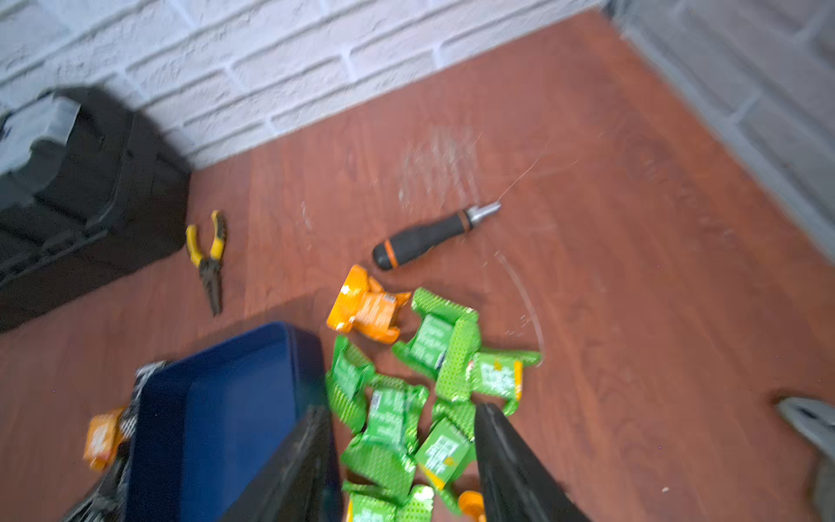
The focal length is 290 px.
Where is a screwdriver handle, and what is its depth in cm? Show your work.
Pixel: (410, 243)
Edge pixels: (374, 261), (467, 215)
Apparent size = sqrt((467 - 374)^2 + (261 - 215)^2) = 104 px
Actual size: about 11.7 cm
Depth = focal length * actual size / apparent size = 290 * 11.7 / 104 = 32.6 cm
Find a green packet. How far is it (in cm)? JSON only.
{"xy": [349, 376], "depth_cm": 28.9}
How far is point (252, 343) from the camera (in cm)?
34.4
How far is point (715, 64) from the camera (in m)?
0.36
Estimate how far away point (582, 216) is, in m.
0.33
